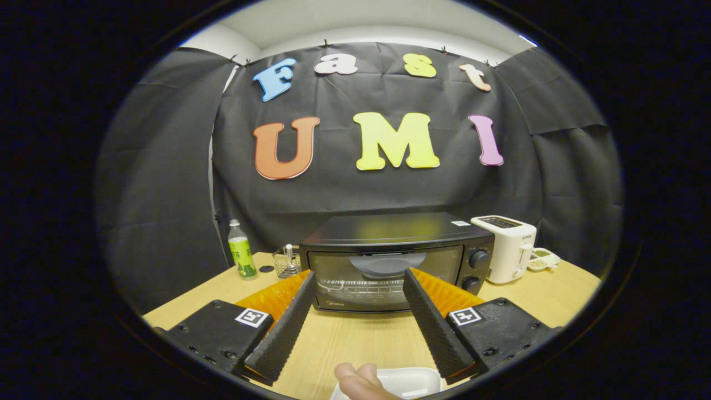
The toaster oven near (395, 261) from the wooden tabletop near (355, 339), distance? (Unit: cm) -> 17.4 centimeters
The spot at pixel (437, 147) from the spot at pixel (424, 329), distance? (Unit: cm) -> 74.9 centimeters
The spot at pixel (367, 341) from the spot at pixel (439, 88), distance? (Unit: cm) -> 115.4 centimeters
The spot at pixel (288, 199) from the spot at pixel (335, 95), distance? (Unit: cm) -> 58.4 centimeters
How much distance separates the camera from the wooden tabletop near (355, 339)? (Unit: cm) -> 22.6 centimeters
